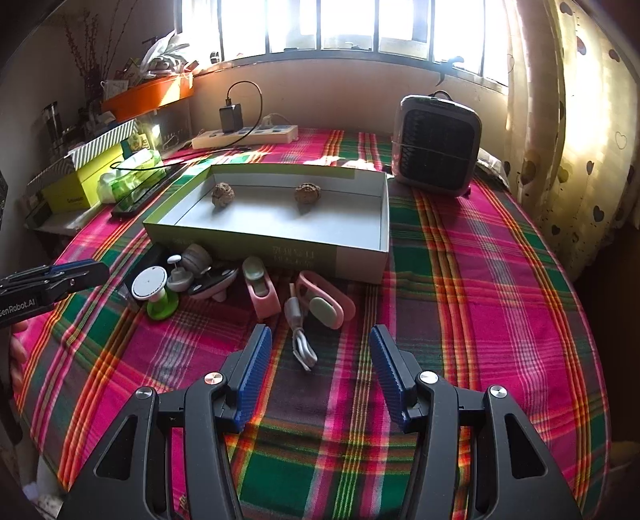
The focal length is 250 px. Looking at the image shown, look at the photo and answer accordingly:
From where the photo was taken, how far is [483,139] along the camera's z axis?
0.477 m

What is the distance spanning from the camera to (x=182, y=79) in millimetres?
428

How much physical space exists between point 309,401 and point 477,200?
0.359 m

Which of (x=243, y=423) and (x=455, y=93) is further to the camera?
(x=455, y=93)

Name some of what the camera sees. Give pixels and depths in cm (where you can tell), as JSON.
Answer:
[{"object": "coiled white cable", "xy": [300, 343]}, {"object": "small fan", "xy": [435, 140], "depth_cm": 25.5}, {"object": "shallow grey cardboard box", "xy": [279, 251], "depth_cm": 19.3}, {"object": "white-topped green cap", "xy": [149, 286], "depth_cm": 15.6}]

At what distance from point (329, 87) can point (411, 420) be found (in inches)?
26.00

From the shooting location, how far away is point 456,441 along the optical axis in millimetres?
46

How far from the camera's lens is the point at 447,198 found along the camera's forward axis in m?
0.306

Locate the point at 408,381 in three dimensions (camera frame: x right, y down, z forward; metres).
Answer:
(0.031, 0.039, 0.074)

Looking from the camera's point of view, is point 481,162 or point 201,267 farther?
point 481,162

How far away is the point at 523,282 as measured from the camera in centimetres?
19.5

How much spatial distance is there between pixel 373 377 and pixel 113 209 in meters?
0.442

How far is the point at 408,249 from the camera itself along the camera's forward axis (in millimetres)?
229

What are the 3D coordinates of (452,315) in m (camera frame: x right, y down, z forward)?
(0.108, 0.038, 0.174)

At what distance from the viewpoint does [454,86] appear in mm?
411

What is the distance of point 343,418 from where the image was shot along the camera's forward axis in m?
0.126

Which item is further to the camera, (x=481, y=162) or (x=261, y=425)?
(x=481, y=162)

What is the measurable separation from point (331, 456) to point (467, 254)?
0.224 metres
